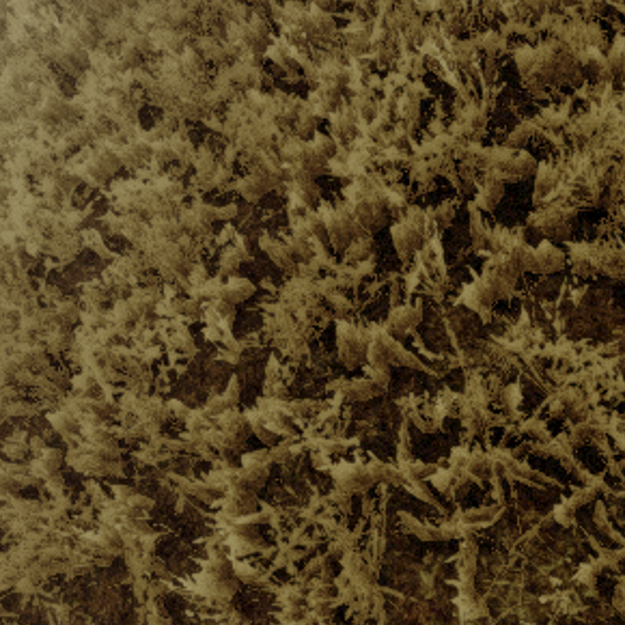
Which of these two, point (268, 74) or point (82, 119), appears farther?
point (82, 119)

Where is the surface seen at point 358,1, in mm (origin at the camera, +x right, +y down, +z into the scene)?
(249, -1852, 4087)

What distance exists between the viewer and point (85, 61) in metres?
5.29

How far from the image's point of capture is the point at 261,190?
14.0ft

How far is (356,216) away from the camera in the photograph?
11.6 feet

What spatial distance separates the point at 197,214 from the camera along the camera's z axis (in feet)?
13.6

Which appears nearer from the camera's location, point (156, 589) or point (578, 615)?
point (578, 615)

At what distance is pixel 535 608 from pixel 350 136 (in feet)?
8.01

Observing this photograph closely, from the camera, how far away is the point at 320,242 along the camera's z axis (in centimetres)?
358

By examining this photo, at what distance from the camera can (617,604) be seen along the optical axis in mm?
2924

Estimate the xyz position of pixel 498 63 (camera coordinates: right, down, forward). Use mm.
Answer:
(983, -1382, 3969)

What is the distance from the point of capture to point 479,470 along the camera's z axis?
317cm

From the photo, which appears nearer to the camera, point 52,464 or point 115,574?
point 115,574

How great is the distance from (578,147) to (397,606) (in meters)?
2.33

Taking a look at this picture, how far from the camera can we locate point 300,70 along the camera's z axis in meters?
4.62

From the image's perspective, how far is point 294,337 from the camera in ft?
11.8

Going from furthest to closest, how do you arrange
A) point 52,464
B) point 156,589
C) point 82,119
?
1. point 82,119
2. point 52,464
3. point 156,589

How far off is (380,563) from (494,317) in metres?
1.27

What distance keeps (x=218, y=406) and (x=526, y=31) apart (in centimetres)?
252

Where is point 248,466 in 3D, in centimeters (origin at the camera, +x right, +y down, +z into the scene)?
(-32, 71, 329)

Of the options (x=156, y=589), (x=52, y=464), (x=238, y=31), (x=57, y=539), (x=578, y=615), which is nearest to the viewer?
(x=578, y=615)

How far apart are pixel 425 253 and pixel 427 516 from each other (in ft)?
4.05

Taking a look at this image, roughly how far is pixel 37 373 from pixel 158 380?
94cm
